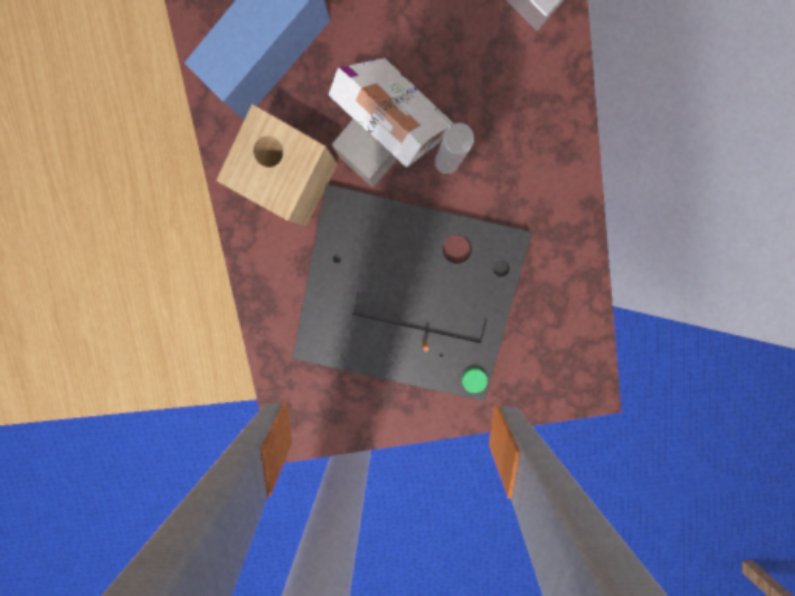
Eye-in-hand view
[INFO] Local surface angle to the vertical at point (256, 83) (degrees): 0 degrees
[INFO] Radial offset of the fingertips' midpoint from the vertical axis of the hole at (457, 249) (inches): 3.3 inches
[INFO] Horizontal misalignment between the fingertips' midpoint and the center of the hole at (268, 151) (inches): 6.7 inches
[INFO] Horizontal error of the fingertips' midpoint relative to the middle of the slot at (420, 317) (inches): 0.9 inches
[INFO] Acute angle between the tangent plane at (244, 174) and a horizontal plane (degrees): 0 degrees
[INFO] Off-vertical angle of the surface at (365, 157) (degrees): 90 degrees
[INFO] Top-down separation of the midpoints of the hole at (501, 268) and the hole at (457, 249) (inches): 1.9 inches
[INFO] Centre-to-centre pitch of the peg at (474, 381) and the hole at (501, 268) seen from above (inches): 4.5 inches
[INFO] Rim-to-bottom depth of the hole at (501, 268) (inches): 0.3 inches
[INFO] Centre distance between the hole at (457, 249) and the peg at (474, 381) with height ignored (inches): 5.2 inches
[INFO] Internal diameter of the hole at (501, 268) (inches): 0.6 inches
